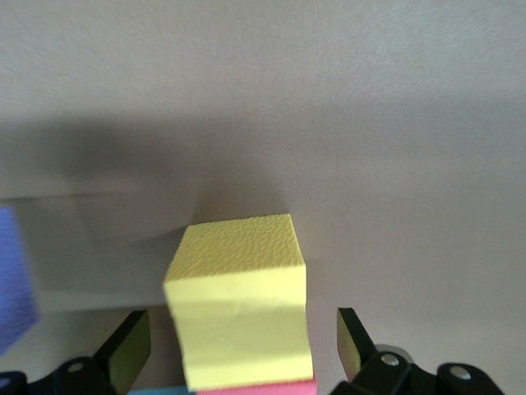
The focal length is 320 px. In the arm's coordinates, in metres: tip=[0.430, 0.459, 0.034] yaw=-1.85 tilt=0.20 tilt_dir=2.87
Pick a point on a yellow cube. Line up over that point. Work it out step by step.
Yellow cube: at (238, 317)
Going straight down, the gripper lands at: (244, 314)
Offset right in the picture ≈ -0.002 m
Offset up in the picture ≈ 0.013 m
Picture right, in the arm's axes = (cos(yaw), sin(yaw)) = (cos(-1.85), sin(-1.85)) = (-0.276, -0.961)
Picture up, in the arm's axes = (-sin(yaw), cos(yaw)) = (0.961, -0.276)
Move = offset right × picture right + offset up × picture up = -0.002 × (-0.276, -0.961) + 0.013 × (0.961, -0.276) = (0.013, -0.002) m
Target = tip + move = (0.430, 0.459) + (0.013, -0.002) = (0.443, 0.457) m
Distance to move = √(0.013² + (-0.002)²) = 0.013 m
Already lined up (within 0.02 m)? 0.013 < 0.02, so yes
